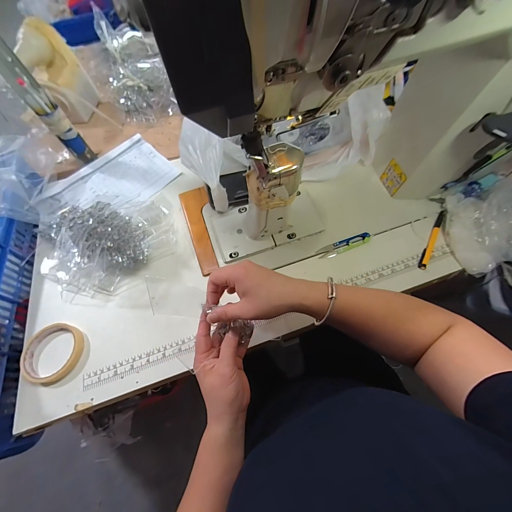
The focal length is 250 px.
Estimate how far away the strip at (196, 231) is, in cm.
50.5
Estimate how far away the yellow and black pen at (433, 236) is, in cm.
46.6
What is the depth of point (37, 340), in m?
0.40
